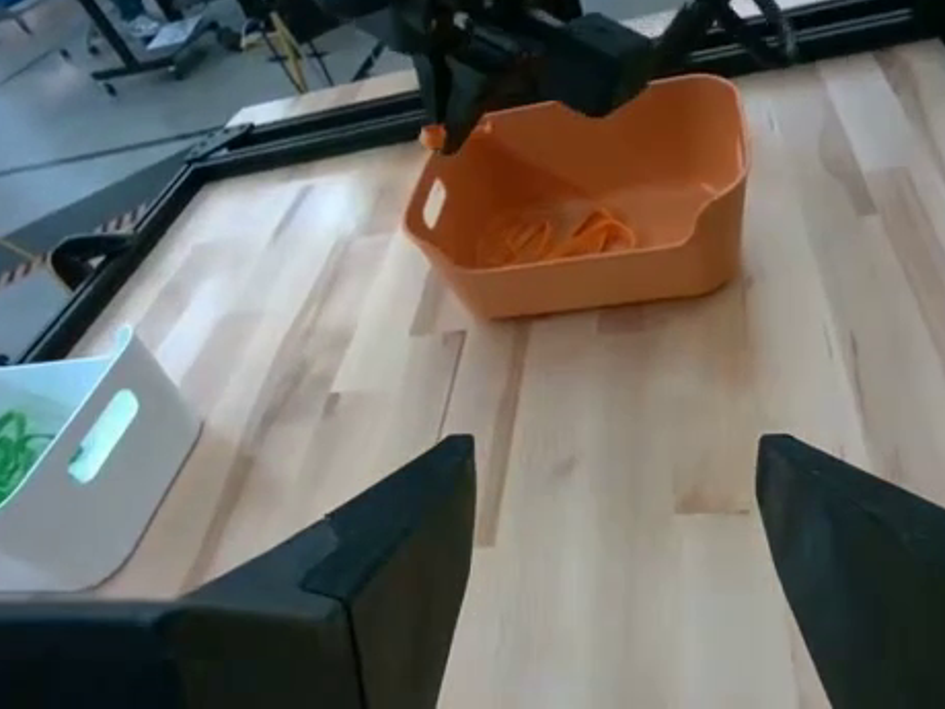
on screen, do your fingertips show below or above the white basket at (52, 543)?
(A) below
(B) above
B
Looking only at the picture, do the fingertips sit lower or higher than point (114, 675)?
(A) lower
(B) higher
B
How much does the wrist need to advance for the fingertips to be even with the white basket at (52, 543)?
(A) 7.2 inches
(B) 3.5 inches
A
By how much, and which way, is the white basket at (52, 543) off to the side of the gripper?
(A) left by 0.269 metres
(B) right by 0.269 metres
A
